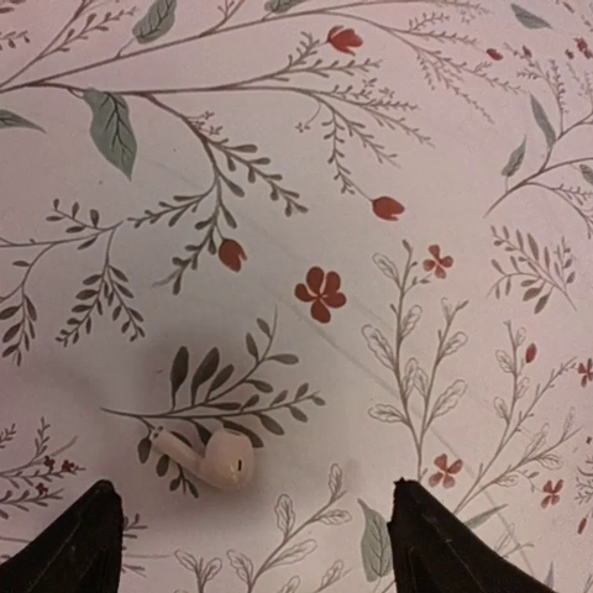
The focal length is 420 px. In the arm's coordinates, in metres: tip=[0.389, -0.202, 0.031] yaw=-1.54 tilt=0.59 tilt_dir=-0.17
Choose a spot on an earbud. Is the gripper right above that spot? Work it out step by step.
Earbud: at (225, 466)
Going straight down, the gripper lands at: (248, 479)
Gap right in the image ≈ -0.006 m
Gap up in the image ≈ 0.005 m
Image right, in the arm's axes = (cos(yaw), sin(yaw)) = (cos(-1.54), sin(-1.54)) = (0.031, -1.000)
Image up, in the arm's axes = (-sin(yaw), cos(yaw)) = (1.000, 0.031)
Move = gap right × image right + gap up × image up = -0.006 × (0.031, -1.000) + 0.005 × (1.000, 0.031) = (0.005, 0.006) m
Goal = tip + move = (0.389, -0.202) + (0.005, 0.006) = (0.394, -0.196) m
Distance to move = √(0.005² + 0.006²) = 0.008 m
Lined up (within 0.02 m)? 0.008 < 0.02, so yes
